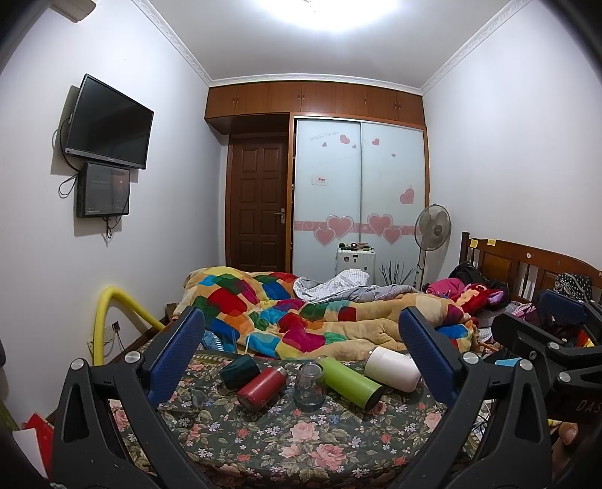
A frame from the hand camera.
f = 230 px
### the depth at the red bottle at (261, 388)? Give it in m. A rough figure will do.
Around 0.41m.

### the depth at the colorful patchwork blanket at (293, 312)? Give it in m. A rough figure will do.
Around 1.00m.

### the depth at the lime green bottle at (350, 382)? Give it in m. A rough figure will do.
Around 0.43m.

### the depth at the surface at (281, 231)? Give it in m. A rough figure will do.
Around 3.06m.

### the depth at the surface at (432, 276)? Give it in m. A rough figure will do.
Around 2.22m.

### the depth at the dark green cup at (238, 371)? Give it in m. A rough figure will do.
Around 0.46m.

